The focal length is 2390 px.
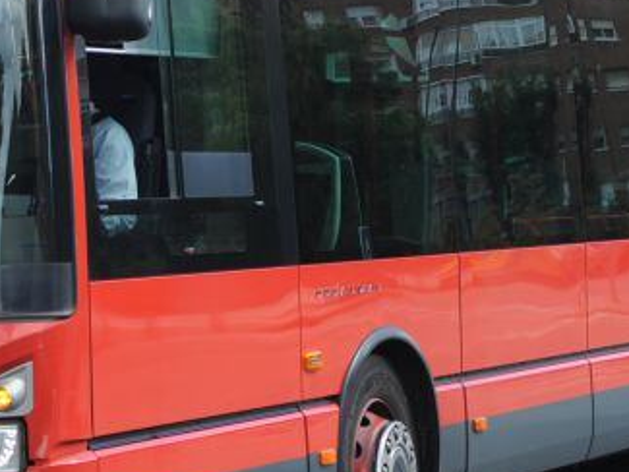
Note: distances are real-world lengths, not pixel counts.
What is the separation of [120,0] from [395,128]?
2508 millimetres

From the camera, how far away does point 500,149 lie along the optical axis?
10262 millimetres

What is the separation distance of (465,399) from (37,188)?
3.17 m

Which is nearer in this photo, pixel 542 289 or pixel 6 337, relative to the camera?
pixel 6 337

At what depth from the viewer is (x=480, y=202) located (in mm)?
10053

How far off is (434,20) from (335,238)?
142cm

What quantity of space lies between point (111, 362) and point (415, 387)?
7.98 ft

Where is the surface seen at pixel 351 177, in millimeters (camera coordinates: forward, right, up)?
(8951, 136, 220)

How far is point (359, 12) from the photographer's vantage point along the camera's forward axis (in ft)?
30.0

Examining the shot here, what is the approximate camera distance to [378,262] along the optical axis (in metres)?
9.07

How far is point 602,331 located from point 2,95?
15.5 ft

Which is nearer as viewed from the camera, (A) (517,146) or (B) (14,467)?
(B) (14,467)

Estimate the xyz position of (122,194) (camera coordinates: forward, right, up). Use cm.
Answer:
(742, -60, 13)

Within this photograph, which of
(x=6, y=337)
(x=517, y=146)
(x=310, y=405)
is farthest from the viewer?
(x=517, y=146)

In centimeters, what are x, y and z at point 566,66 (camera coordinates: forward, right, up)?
(1098, 114, 77)

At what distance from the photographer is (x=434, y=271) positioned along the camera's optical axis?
9527 mm

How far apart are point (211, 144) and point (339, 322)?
1053 millimetres

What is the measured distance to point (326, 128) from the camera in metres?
8.78

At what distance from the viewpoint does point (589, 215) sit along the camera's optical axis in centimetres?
1108

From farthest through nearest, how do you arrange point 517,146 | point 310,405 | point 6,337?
point 517,146
point 310,405
point 6,337

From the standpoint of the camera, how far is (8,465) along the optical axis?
6.91 metres

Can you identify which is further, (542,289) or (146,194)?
(542,289)

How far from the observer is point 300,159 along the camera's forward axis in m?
8.58
